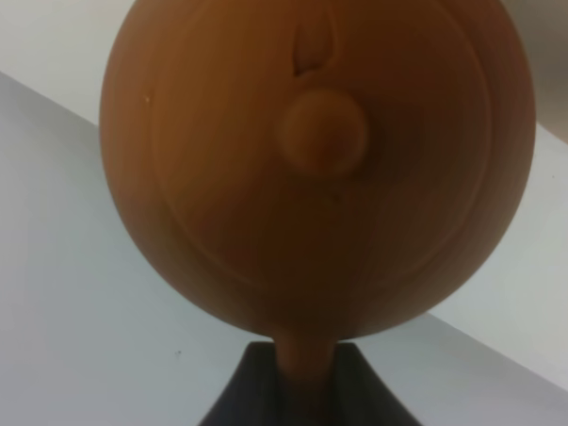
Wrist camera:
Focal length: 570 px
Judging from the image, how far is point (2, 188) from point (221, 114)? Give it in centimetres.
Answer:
I'd say 37.7 cm.
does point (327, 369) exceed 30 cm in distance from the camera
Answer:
no
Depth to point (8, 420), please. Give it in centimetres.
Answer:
It's about 40.0 cm away.
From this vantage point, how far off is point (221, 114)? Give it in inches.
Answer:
Roughly 3.6 in from the viewpoint.
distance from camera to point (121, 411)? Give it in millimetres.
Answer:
I'd say 412 mm.
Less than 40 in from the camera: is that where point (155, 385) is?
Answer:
yes
